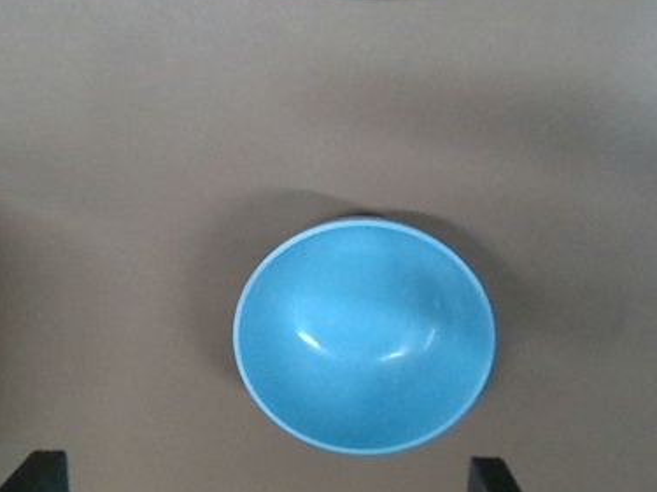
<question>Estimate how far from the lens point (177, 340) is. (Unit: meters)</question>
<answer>Around 0.418 meters.</answer>
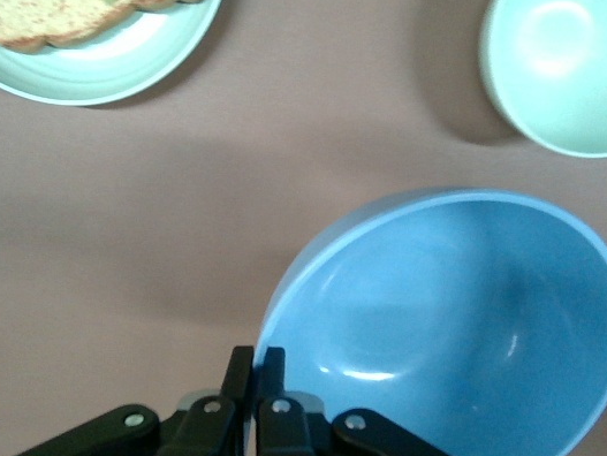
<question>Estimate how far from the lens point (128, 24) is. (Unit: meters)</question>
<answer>Around 0.271 meters.</answer>
